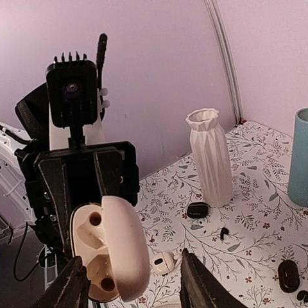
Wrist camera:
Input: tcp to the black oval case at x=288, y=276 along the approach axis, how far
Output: ~92 millimetres
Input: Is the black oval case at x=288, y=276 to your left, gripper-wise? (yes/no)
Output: no
